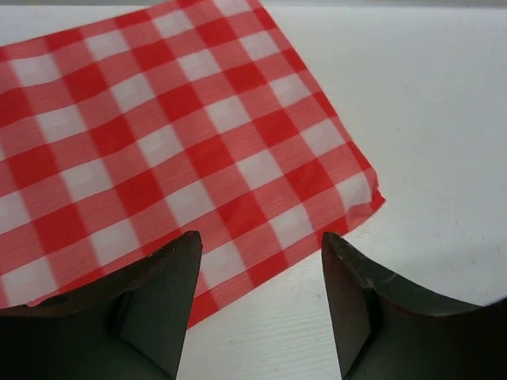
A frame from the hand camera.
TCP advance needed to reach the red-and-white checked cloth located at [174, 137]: 15.5 centimetres.
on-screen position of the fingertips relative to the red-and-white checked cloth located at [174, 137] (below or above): Below.
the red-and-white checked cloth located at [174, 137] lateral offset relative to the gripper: 8.8 centimetres to the left.
